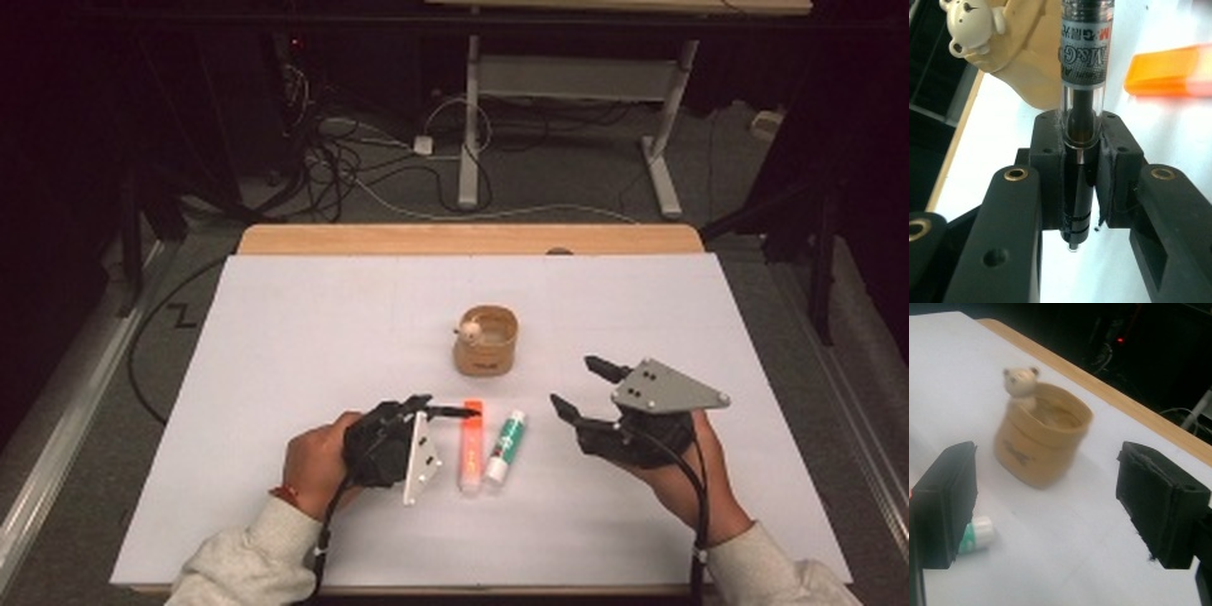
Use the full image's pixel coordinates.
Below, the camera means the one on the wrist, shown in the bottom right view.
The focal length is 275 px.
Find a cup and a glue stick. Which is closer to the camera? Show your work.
Cup: at (1043, 438), depth ≈ 23.2 cm
Glue stick: at (976, 533), depth ≈ 20.1 cm
Comparison: 20.1 < 23.2
Closer to the camera: glue stick
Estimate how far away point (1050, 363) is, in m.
0.536
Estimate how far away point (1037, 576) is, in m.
0.211
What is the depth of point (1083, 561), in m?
0.228
